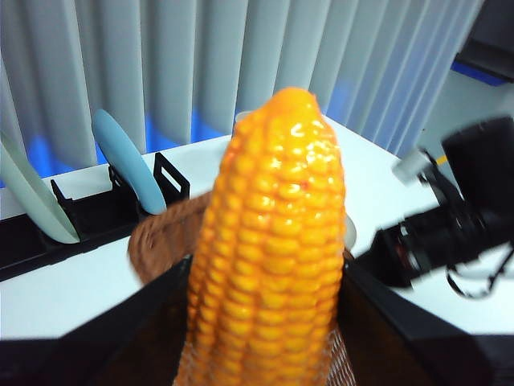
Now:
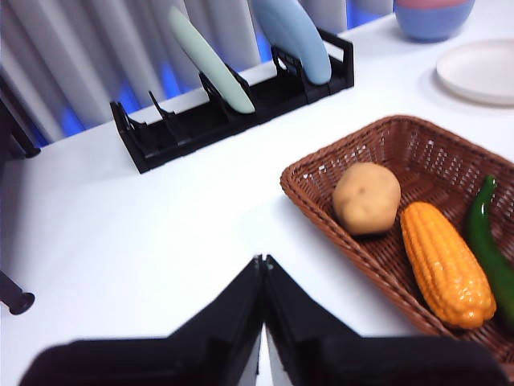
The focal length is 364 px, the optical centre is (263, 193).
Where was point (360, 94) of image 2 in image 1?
hidden
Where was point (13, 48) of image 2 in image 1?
out of view
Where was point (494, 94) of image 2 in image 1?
hidden
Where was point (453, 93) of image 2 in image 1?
hidden
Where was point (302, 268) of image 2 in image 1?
out of view
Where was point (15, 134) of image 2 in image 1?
out of view
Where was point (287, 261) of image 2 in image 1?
out of view
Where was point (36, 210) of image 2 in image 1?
out of view
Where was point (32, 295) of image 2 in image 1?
out of view
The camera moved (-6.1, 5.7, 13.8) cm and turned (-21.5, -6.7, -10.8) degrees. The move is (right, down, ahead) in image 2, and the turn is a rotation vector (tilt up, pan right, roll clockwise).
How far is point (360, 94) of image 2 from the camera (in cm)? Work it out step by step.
Match in image 1: hidden, so can't triangulate
Depth by eye ≈ 62.0 cm
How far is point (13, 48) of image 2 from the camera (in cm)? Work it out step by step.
Match in image 1: out of view, so can't triangulate
Depth by eye ≈ 62.6 cm
